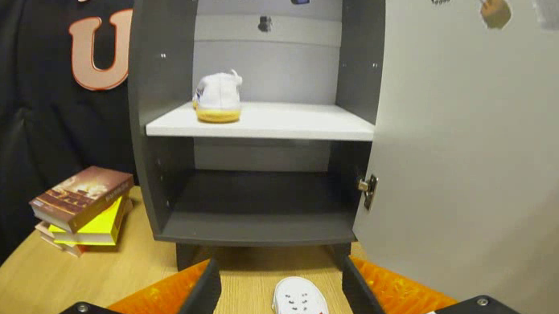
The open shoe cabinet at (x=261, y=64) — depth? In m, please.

0.573 metres.

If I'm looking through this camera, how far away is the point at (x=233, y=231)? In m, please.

0.383 metres.

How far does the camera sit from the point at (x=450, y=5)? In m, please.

0.179 metres.

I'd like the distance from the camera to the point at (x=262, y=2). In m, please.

0.517 metres.

